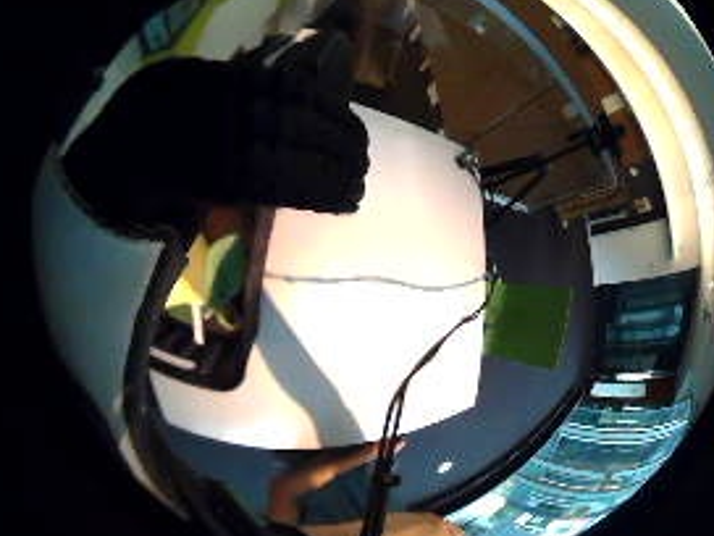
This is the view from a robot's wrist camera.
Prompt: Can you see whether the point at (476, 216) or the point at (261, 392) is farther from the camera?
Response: The point at (476, 216).

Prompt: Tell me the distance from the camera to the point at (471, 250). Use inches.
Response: 19.0 inches.

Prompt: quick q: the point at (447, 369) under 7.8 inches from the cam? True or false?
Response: False.

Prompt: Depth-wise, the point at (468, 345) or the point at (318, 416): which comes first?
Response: The point at (318, 416).

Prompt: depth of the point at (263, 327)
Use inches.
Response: 13.1 inches.

